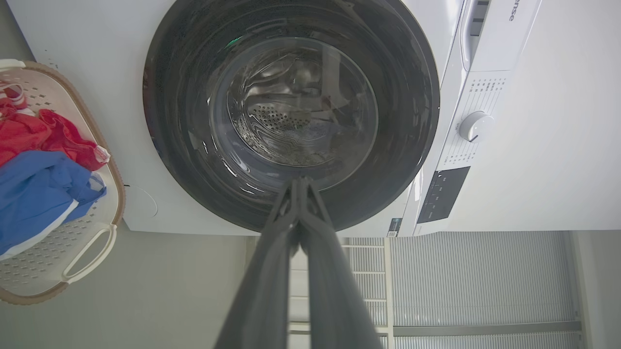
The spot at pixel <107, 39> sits 37.0 cm from the camera.
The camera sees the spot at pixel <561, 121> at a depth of 45.3 cm.
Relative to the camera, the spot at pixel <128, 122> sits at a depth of 44.7 cm.
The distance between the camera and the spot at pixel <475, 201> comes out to 57.2 cm.
